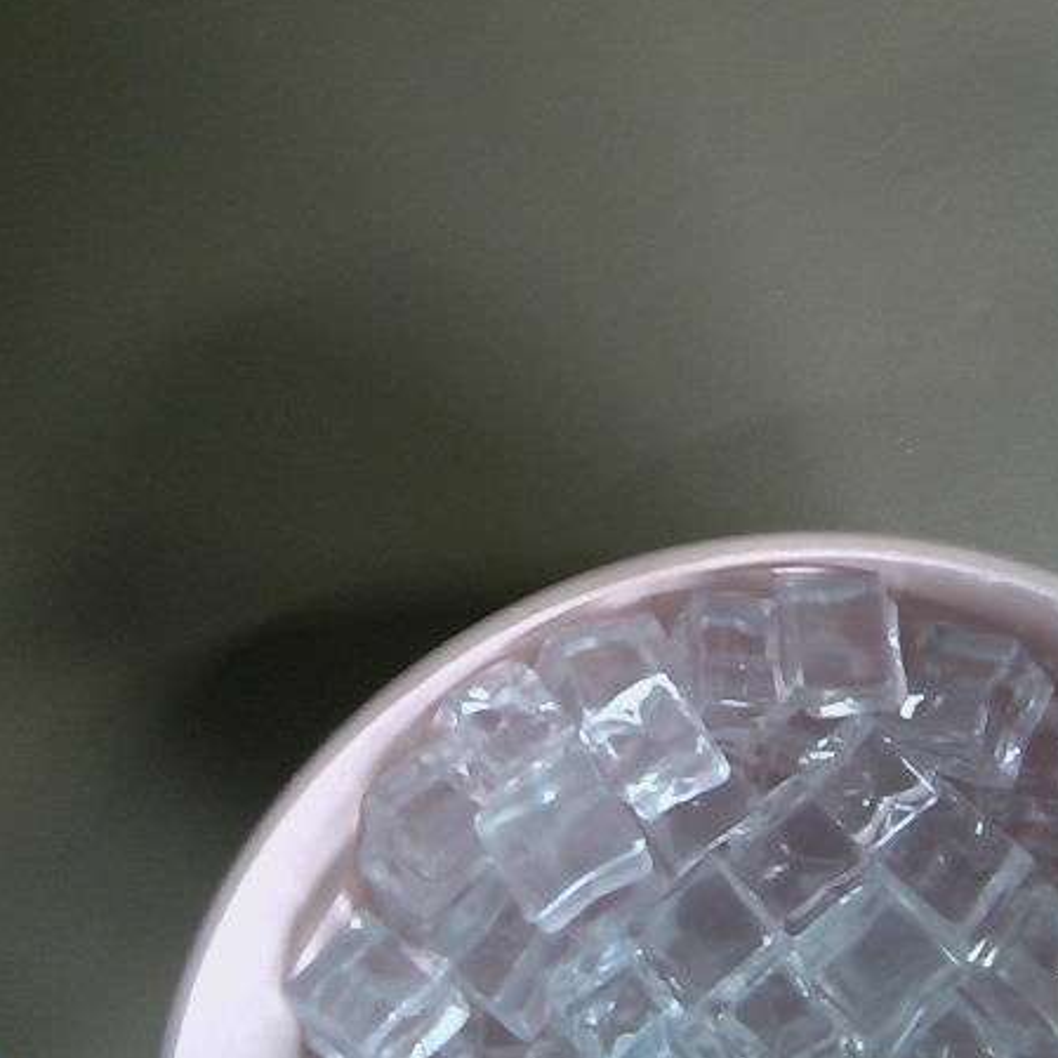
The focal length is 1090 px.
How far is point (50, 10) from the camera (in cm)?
24.6
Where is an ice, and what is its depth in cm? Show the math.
Location: (837, 616)
Edge pixels: (781, 649), (895, 636)
Apparent size = sqrt((895 - 781)**2 + (649 - 636)**2) = 115 px
Actual size ~ 2.2 cm
Depth = focal length * actual size / apparent size = 1090 * 2.2 / 115 = 20.9 cm
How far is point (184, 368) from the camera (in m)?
0.253
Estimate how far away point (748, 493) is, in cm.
25.8
